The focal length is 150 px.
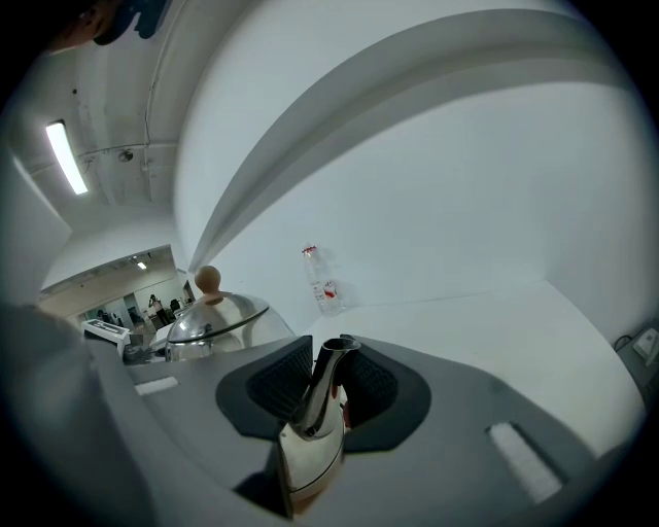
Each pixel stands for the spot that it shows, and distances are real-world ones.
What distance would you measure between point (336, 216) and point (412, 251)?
283 mm

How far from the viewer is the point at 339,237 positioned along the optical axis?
0.56 metres

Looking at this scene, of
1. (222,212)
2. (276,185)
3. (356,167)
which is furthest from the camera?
(222,212)

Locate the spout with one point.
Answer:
(314,411)

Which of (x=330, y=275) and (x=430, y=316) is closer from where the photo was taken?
(x=430, y=316)

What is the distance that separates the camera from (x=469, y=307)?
0.33 metres

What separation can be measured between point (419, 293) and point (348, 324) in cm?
25.5

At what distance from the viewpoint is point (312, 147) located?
50.7 centimetres

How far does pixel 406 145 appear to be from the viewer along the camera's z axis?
35.2 cm

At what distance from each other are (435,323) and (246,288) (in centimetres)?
125.5

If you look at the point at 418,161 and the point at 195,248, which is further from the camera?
the point at 195,248

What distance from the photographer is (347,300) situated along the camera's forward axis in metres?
0.63

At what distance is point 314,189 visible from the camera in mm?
560

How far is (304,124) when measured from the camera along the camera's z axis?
42.9cm

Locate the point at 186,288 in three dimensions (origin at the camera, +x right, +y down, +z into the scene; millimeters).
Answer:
(-4266, 831, 3650)

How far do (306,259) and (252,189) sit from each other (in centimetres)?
51.4

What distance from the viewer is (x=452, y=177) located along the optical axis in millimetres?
317

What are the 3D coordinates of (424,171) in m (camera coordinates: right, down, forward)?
(0.258, -0.244, 0.351)
